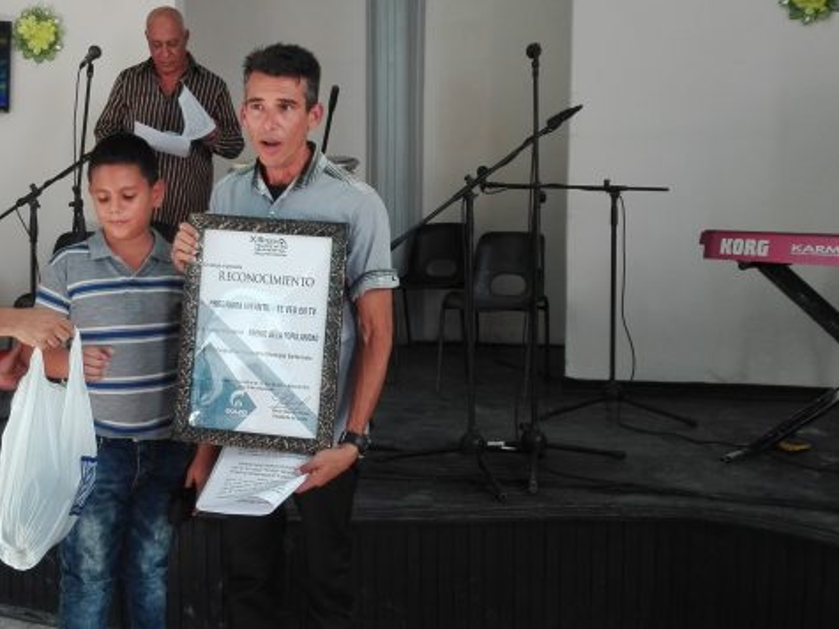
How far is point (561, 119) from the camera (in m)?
3.289
